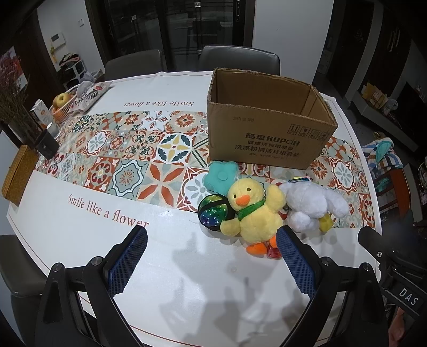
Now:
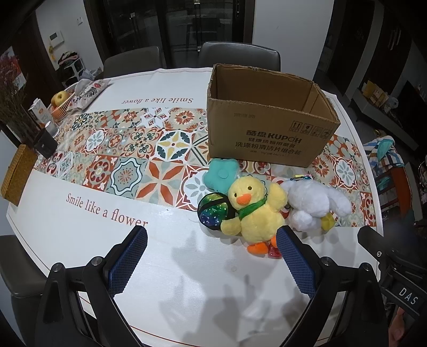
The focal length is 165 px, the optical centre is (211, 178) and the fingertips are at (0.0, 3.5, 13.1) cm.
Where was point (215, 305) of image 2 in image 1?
[215, 307]
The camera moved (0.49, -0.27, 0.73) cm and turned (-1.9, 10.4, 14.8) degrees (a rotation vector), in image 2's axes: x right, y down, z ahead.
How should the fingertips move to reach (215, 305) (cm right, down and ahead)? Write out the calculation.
Match in image 1: (215, 307)
Lens distortion: too large to triangulate
Estimated depth ≈ 20.2 cm
Right of the camera ≈ 0.6 cm
Down from the camera ≈ 20.2 cm
From the fingertips = (right, down, depth) - fingertips = (0.6, 20.2, 20.2) - (0.0, 3.5, 13.1) = (0.6, 16.7, 7.1) cm
Between the fingers? no
